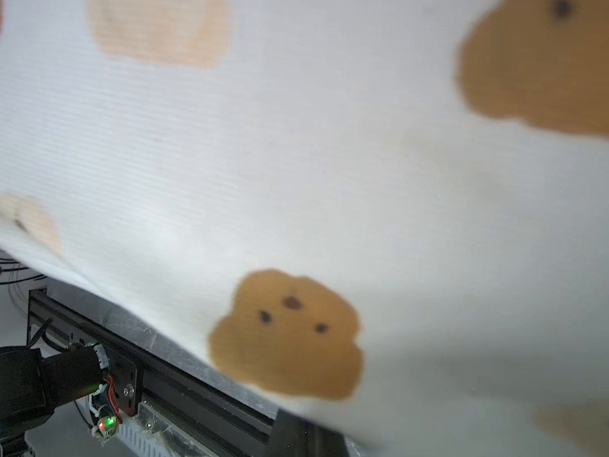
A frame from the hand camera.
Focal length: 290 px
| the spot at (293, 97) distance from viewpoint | 6.2 cm |
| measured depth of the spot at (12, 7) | 7.8 cm |
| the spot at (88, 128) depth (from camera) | 7.4 cm |
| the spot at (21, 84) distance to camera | 8.0 cm |
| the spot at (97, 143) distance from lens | 7.3 cm |
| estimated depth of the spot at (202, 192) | 6.8 cm |
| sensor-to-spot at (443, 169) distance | 6.0 cm |
